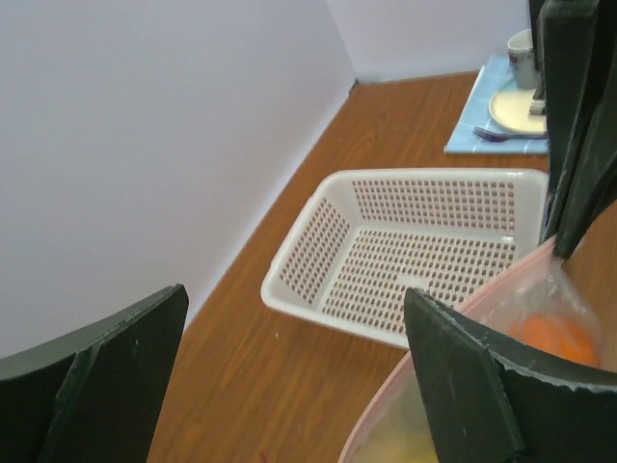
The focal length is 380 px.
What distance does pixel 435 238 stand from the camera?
596 millimetres

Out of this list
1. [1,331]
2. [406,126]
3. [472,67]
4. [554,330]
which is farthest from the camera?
[472,67]

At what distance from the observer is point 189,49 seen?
0.67 meters

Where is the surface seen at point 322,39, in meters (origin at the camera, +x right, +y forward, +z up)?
(0.019, 0.937, 0.490)

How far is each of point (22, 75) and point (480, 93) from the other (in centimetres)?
78.7

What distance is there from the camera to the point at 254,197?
0.83 metres

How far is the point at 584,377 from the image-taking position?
0.07m

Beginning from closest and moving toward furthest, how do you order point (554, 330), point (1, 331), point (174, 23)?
point (554, 330) < point (1, 331) < point (174, 23)

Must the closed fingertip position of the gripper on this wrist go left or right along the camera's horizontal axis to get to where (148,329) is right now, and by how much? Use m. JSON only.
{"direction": "left", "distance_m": 0.043}

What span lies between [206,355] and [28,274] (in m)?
0.30

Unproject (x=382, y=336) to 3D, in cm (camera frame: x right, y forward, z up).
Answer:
(7.5, 41.9, -11.3)

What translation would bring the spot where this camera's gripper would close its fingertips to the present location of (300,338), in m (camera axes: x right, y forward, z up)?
(-0.015, 0.444, -0.139)

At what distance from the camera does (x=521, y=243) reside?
518mm

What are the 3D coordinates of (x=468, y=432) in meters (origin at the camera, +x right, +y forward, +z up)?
(0.037, 0.090, -0.048)

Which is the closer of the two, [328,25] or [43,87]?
[43,87]

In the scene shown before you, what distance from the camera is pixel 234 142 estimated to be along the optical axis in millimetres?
771

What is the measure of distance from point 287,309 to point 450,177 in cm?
29.1

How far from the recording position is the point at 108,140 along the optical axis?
583 millimetres

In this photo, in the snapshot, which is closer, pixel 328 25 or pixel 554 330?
pixel 554 330

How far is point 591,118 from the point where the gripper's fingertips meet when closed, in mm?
161

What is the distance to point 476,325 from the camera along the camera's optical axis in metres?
0.10

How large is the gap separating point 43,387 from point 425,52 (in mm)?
1031

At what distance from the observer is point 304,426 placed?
49.9 cm

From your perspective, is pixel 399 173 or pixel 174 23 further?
pixel 174 23

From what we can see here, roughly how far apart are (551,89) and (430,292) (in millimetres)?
394

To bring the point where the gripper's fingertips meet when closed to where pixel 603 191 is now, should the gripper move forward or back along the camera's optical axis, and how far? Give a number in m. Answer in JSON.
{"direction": "forward", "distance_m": 0.033}
